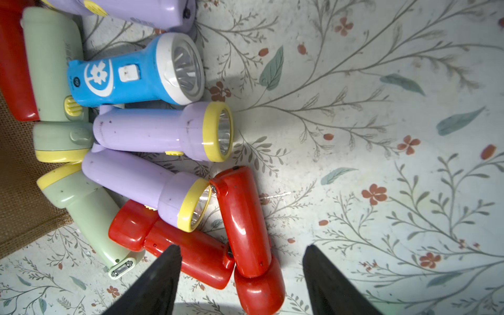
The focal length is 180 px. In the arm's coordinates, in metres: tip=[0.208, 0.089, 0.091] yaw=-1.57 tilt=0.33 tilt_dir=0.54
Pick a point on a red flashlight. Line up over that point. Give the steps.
Red flashlight: pixel (240, 215)
Going straight down, the gripper lands at: (257, 204)
Offset right in the image ≈ -0.013 m
Offset up in the image ≈ -0.006 m
Image right, in the arm's axes = (cos(yaw), sin(yaw)) = (cos(-1.57), sin(-1.57)) = (0.001, -1.000)
Image up, in the arm's axes = (-sin(yaw), cos(yaw)) = (1.000, 0.001)
Move = offset right × image right + offset up × image up = -0.013 × (0.001, -1.000) + (-0.006) × (1.000, 0.001) = (-0.006, 0.013) m
Target = tip + move = (0.208, 0.089) + (-0.006, 0.013) = (0.202, 0.102) m
Length of the move = √((-0.006)² + 0.013²) = 0.014 m
Lined up already (within 0.02 m)? 0.014 < 0.02, so yes
